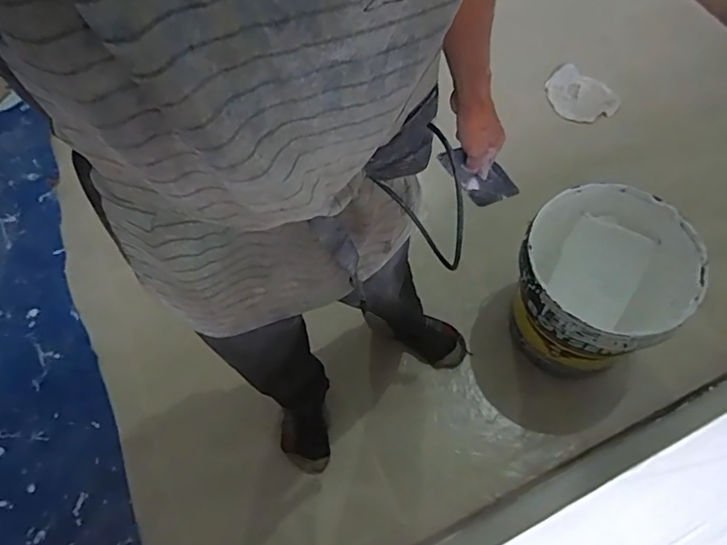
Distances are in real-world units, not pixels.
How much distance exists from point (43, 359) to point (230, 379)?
454 millimetres

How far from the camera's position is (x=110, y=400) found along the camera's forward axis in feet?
3.96

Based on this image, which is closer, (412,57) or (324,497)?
(412,57)

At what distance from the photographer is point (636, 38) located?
1644 millimetres

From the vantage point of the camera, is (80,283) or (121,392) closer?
(121,392)

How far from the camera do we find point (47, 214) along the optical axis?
1466mm

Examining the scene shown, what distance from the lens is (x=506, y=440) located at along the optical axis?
1.11 metres

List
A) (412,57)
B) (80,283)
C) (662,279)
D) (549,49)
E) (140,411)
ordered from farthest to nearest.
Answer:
(549,49) > (80,283) > (140,411) > (662,279) > (412,57)

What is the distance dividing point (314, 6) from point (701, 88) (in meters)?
1.77

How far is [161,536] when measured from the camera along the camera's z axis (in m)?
1.03

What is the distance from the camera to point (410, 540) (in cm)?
102.6

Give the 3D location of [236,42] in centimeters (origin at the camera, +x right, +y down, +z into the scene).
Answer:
(-5.5, -10.0, 23.4)

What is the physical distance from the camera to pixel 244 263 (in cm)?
50.4

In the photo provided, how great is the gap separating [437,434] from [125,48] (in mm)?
1049

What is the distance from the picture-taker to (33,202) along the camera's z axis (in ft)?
4.89

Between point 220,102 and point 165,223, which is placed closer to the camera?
point 220,102

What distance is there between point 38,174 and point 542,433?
4.936 ft

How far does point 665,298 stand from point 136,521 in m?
1.12

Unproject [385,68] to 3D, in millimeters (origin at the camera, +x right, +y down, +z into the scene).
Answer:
(12, -110, 287)

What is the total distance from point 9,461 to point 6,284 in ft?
1.45

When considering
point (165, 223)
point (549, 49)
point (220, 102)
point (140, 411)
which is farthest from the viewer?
point (549, 49)

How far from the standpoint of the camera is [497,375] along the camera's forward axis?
3.863 ft

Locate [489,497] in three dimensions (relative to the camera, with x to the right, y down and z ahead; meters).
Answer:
(0.251, 0.445, 1.046)
